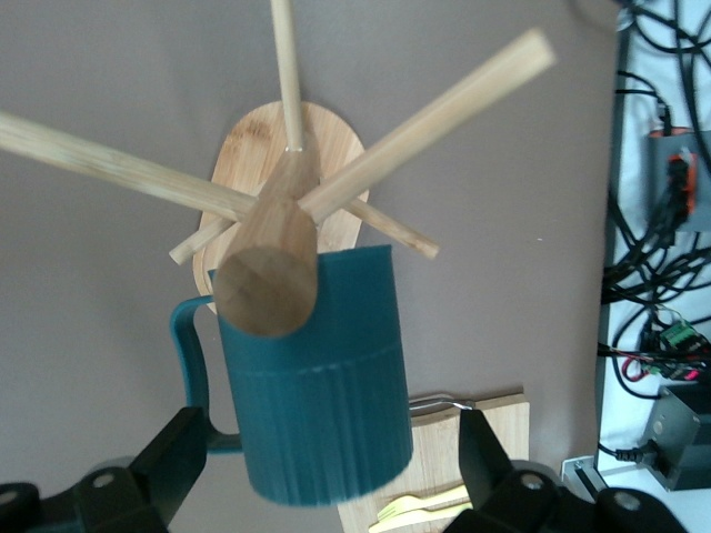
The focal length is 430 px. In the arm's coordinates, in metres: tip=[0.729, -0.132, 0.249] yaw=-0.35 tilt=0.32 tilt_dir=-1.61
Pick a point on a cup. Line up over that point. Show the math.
Cup: pixel (319, 391)
Where the gripper would land: (319, 237)
Error right in the image ~ -0.003 m
Error up in the image ~ 0.043 m, ignoring height (the point only appears below the landing spot because of the viewpoint)
Image right, in the arm's axes = (cos(yaw), sin(yaw)) = (cos(-0.35), sin(-0.35)) = (0.939, -0.343)
Image up, in the arm's axes = (-sin(yaw), cos(yaw)) = (0.343, 0.939)
Move = error right * image right + error up * image up = -0.003 * (0.939, -0.343) + 0.043 * (0.343, 0.939) = (0.012, 0.041) m
Goal = tip + move = (0.729, -0.132) + (0.012, 0.041) = (0.741, -0.091) m
Length of the move = sqrt(0.012**2 + 0.041**2) = 0.043 m
Lined up to begin with (within 0.02 m)? 0.043 >= 0.02, so no
